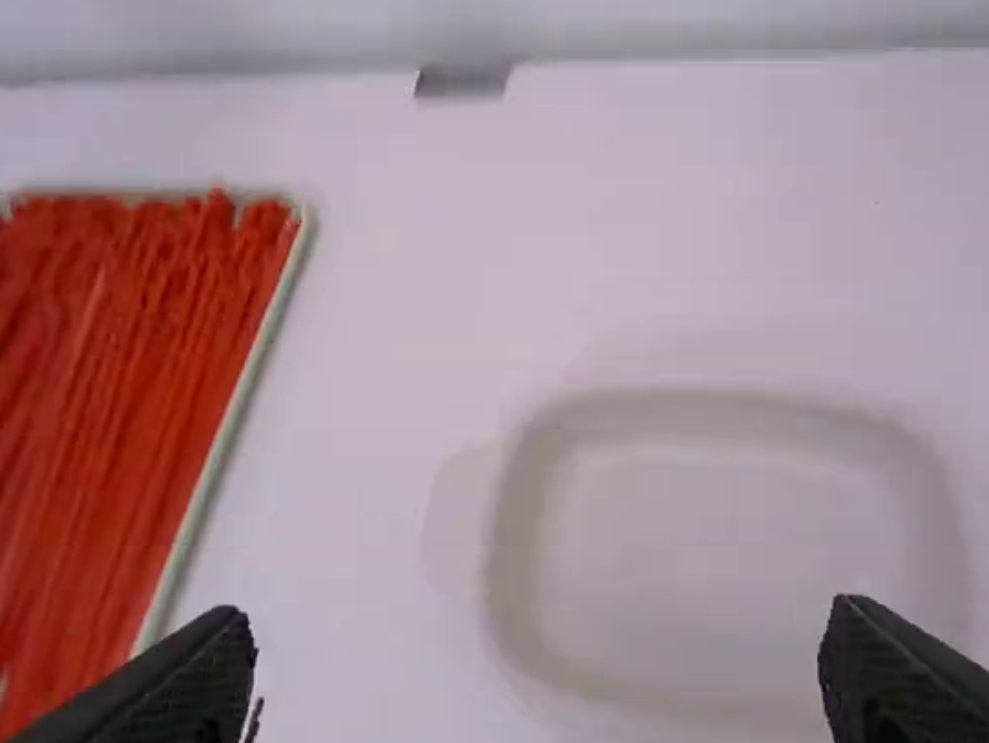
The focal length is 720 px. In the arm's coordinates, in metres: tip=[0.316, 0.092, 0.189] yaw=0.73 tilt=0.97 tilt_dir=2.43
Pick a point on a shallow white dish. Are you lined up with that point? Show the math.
Shallow white dish: pixel (727, 544)
Going straight down, the gripper lands at: (645, 726)
Error right in the picture ≈ 0.040 m
Error up in the picture ≈ 0.072 m
Picture right, in the arm's axes = (cos(yaw), sin(yaw)) = (cos(0.73), sin(0.73)) = (0.745, 0.667)
Picture up, in the arm's axes = (-sin(yaw), cos(yaw)) = (-0.667, 0.745)
Move = error right × picture right + error up × picture up = 0.040 × (0.745, 0.667) + 0.072 × (-0.667, 0.745) = (-0.018, 0.080) m
New position = tip + move = (0.316, 0.092) + (-0.018, 0.080) = (0.298, 0.172) m
Length of the move = √((-0.018)² + 0.080²) = 0.082 m
Lined up (within 0.02 m)? 0.082 ≥ 0.02, so no
